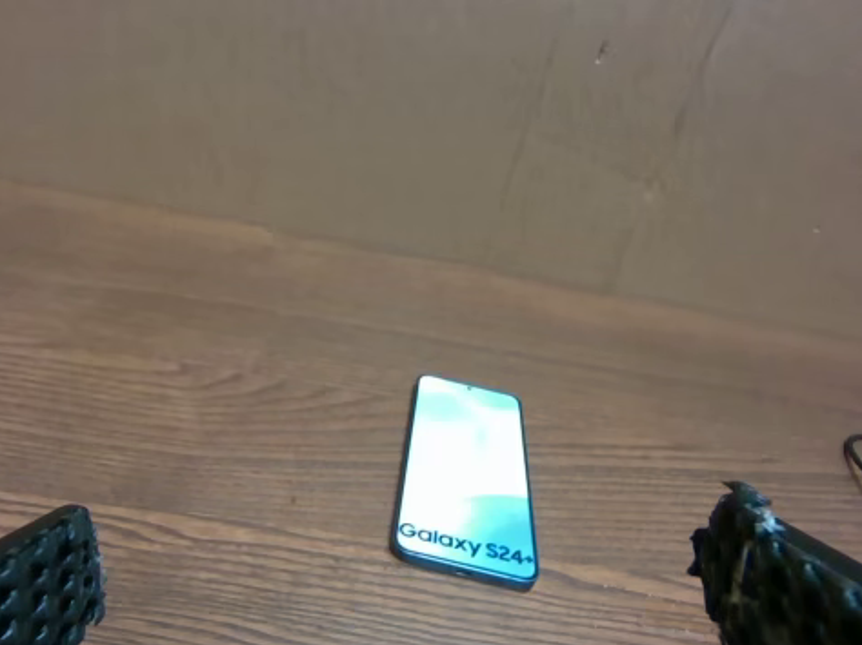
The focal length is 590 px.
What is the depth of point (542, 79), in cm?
52.8
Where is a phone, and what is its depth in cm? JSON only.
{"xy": [462, 525], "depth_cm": 30.4}
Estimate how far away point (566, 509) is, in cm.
34.8
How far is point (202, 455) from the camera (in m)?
0.326
